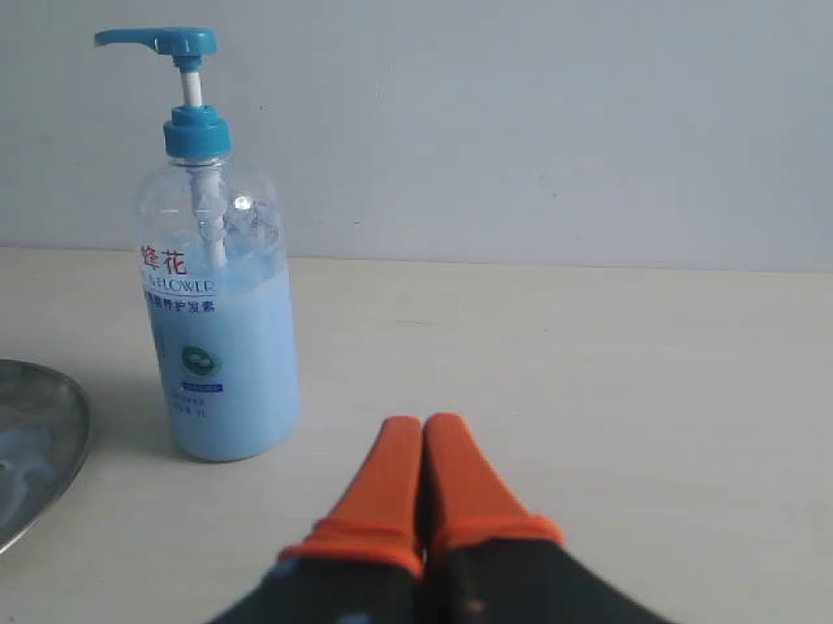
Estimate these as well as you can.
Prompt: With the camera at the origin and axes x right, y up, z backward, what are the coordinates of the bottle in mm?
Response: (-114, 33, -361)

